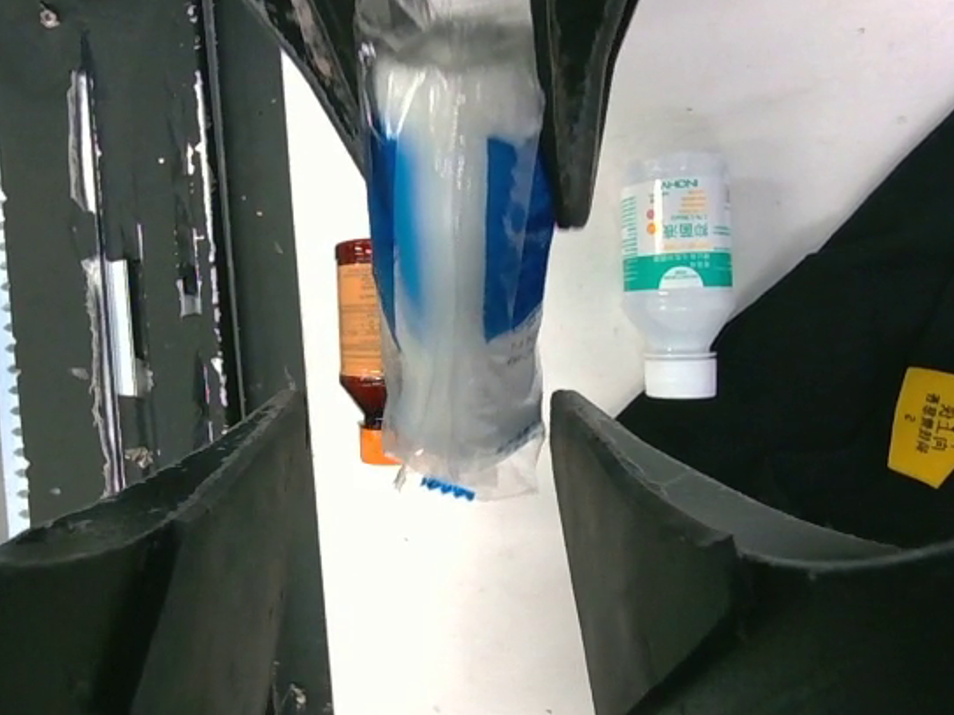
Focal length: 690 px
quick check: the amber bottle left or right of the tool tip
Left
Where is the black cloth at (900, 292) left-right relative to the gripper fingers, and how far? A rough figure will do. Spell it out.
Right nineteen centimetres
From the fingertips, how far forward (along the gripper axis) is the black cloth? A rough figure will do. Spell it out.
Eleven centimetres
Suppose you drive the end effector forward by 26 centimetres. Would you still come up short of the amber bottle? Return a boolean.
False
